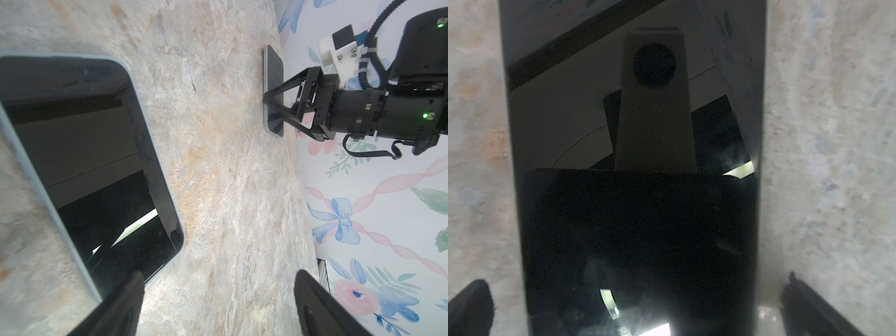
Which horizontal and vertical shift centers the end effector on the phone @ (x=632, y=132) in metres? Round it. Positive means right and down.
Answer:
0.00, -0.04
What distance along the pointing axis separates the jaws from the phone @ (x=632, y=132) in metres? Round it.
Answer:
0.02
